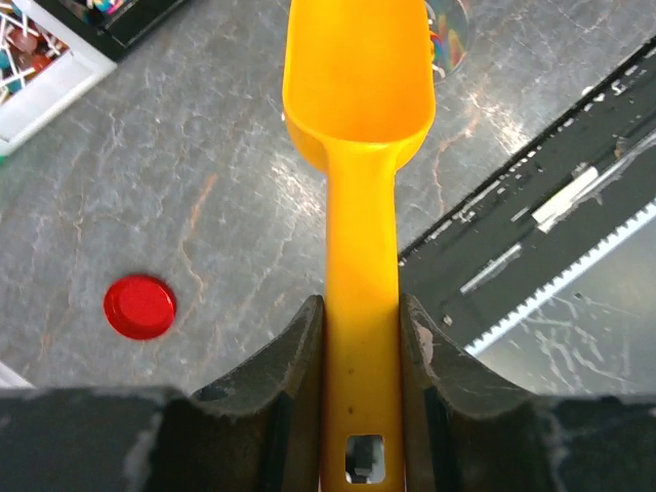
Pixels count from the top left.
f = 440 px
The depth gap between point [79, 39] and the farther point [68, 132] is 7 cm.
The distance of point [68, 132] from point [25, 33] is about 8 cm.
The distance between the camera and point [551, 83] comes out to 37 cm.
Relative to the camera, point [414, 244] sits at a depth of 41 cm.
The distance from point [414, 244] to point [551, 83] is 18 cm.
The actual distance between point [79, 39] and point [470, 120] is close to 31 cm.
The estimated depth of point [470, 120] from the camera is 38 cm.
Between point [13, 202] and point [25, 33], the greater distance from the camera belongs to point [13, 202].
